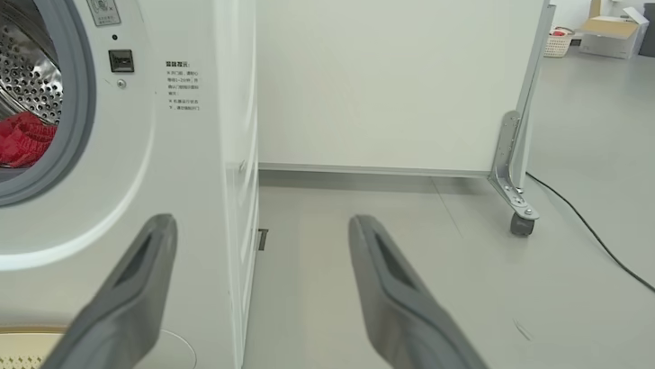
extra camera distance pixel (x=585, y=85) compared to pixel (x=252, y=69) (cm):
147.0
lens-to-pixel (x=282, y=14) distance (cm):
89.9
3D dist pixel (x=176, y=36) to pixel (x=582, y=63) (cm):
268.9
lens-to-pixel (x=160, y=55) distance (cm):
35.2
